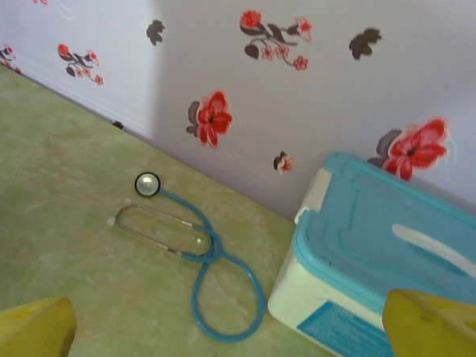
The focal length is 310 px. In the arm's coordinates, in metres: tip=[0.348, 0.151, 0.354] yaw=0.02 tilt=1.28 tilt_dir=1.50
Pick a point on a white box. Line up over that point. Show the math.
White box: pixel (364, 274)
Going straight down, the gripper lands: below the picture
Error right in the picture: about 0.193 m
Error up in the picture: about 0.132 m
Picture right, in the arm's axes = (cos(yaw), sin(yaw)) = (cos(0.02), sin(0.02)) = (1.000, 0.020)
Picture up, in the arm's axes = (-sin(yaw), cos(yaw)) = (-0.020, 1.000)
Move = error right * picture right + error up * picture up = 0.193 * (1.000, 0.020) + 0.132 * (-0.020, 1.000) = (0.190, 0.136) m
Target = tip + move = (0.348, 0.151) + (0.190, 0.136) = (0.538, 0.287) m
Length of the move = sqrt(0.190^2 + 0.136^2) = 0.234 m
Lined up before the move (within 0.02 m)? 0.234 >= 0.02, so no
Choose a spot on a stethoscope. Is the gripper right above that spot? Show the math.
Stethoscope: pixel (196, 258)
Going straight down, the gripper lands: below the picture
Error right in the picture: about 0.043 m
Error up in the picture: about 0.239 m
Picture right, in the arm's axes = (cos(yaw), sin(yaw)) = (cos(0.02), sin(0.02)) = (1.000, 0.020)
Picture up, in the arm's axes = (-sin(yaw), cos(yaw)) = (-0.020, 1.000)
Move = error right * picture right + error up * picture up = 0.043 * (1.000, 0.020) + 0.239 * (-0.020, 1.000) = (0.038, 0.240) m
Target = tip + move = (0.348, 0.151) + (0.038, 0.240) = (0.386, 0.391) m
Length of the move = sqrt(0.038^2 + 0.240^2) = 0.243 m
Lined up (within 0.02 m)? 0.243 >= 0.02, so no
